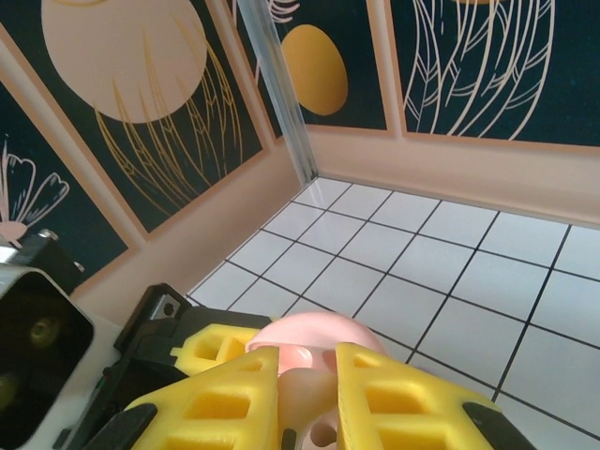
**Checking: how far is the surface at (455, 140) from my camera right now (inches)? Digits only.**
24.7

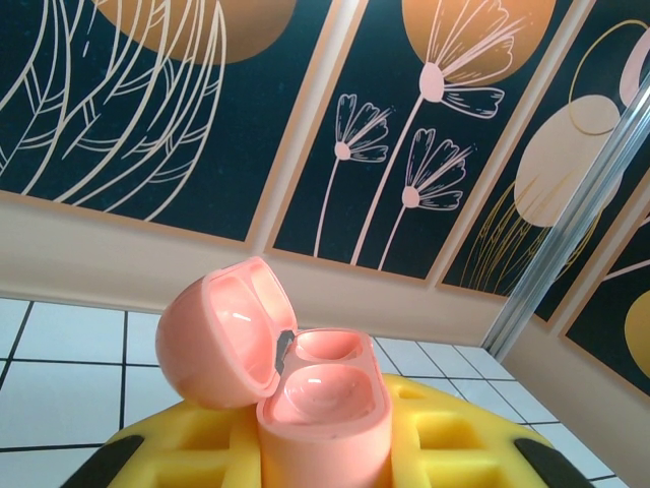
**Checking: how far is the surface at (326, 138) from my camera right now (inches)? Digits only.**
21.4

